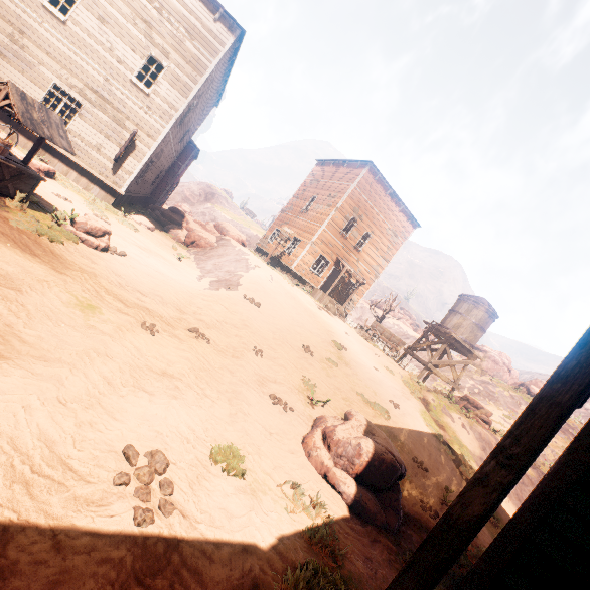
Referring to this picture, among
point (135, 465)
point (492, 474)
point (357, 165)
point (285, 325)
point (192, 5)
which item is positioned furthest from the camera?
point (357, 165)

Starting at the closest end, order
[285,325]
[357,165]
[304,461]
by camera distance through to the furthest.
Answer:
1. [304,461]
2. [285,325]
3. [357,165]

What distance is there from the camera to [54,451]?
2949mm

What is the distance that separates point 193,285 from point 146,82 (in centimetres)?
2376

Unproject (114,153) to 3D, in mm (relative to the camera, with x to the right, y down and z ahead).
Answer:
(-8951, -7006, 15736)

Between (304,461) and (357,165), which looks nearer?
(304,461)

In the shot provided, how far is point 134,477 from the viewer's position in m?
3.26

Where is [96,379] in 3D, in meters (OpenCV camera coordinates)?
(-2.58, 1.09, 4.17)

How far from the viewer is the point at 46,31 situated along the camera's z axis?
13.7 metres

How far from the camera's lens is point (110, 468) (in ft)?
10.3

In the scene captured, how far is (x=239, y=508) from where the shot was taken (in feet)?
12.9

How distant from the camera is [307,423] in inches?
320

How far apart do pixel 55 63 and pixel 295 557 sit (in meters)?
20.0

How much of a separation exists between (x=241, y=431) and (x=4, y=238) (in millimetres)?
5626

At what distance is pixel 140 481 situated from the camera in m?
3.26

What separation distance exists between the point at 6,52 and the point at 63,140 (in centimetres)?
1062

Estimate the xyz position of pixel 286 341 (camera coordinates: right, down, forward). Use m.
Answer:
(-0.33, 1.77, 12.24)

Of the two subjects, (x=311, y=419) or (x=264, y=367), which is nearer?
(x=311, y=419)

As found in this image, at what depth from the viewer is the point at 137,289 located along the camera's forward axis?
8.52m

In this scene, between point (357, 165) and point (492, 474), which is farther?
point (357, 165)

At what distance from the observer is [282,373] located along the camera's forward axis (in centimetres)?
972

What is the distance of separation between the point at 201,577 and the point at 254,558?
0.75 m

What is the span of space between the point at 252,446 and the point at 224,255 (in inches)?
580
